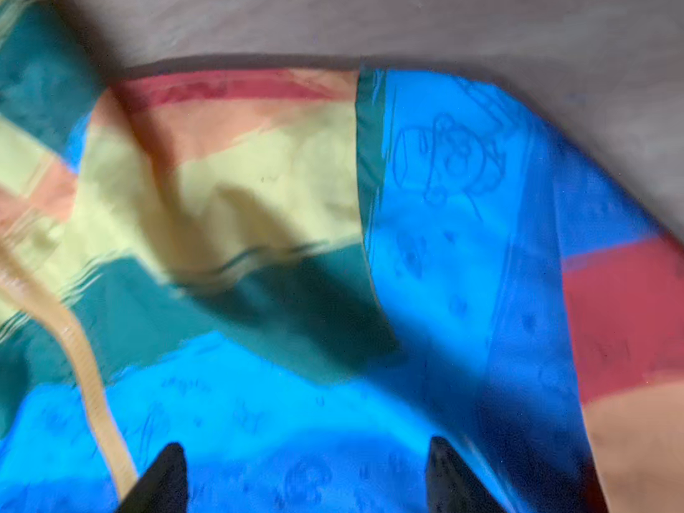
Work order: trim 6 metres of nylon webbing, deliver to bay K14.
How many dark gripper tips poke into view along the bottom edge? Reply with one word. Two
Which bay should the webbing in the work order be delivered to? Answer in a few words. Bay K14
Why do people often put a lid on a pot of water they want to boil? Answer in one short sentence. A lid traps heat, so the water boils sooner.
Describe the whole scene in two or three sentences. A brightly coloured fabric item, with areas of blue, green, yellow, orange and red, lies on a dull greyish-brown surface. Faint line drawings decorate its blue parts, and a tan cord-like strip runs across the lower left. Dark parts of a gripper show at the bottom edge.
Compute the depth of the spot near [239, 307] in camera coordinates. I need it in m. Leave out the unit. 0.175
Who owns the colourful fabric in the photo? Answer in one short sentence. The photo can't tell us who owns the fabric.
